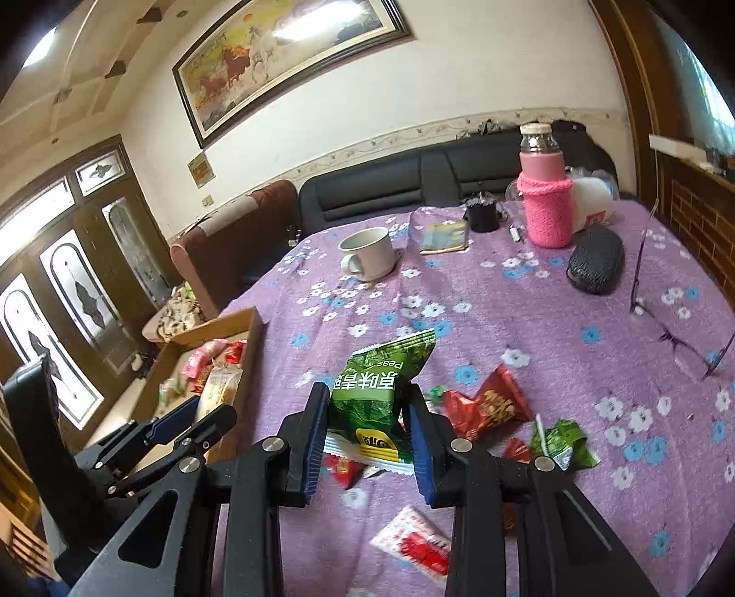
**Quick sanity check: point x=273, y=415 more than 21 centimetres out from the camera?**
yes

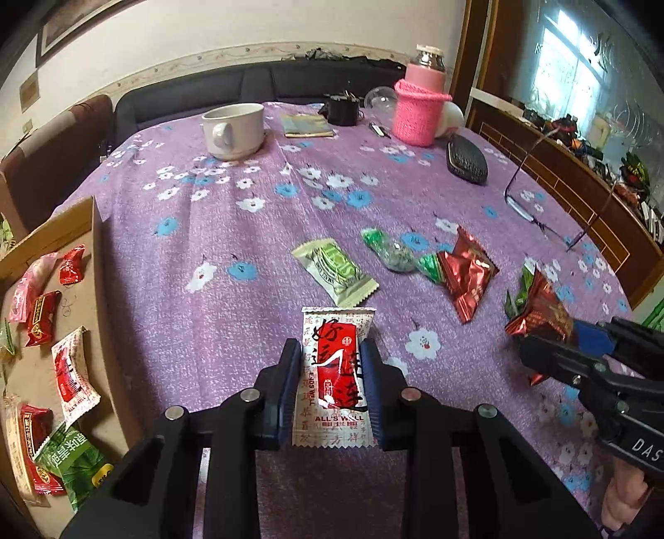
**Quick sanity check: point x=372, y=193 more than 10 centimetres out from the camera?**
yes

